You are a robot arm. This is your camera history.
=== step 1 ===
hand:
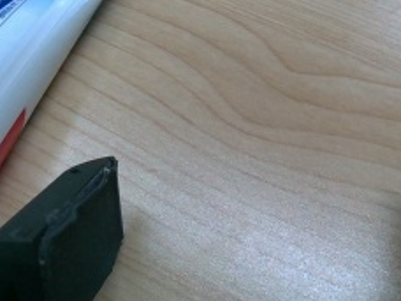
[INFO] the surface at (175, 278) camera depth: 0.10 m
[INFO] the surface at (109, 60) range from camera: 0.14 m
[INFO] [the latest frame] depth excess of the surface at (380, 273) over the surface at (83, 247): 0.02 m
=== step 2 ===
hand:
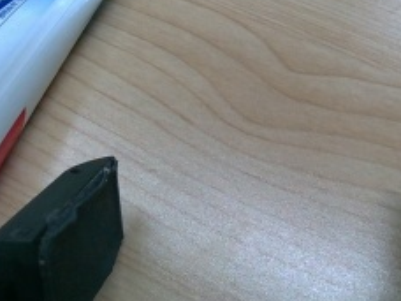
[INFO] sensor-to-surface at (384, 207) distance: 0.10 m
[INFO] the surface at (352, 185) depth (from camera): 0.11 m
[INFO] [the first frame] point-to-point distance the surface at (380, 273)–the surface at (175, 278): 0.05 m
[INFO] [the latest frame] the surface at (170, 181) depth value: 0.11 m
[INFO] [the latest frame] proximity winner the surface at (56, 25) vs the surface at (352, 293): the surface at (352, 293)
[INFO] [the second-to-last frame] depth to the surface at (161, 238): 0.10 m
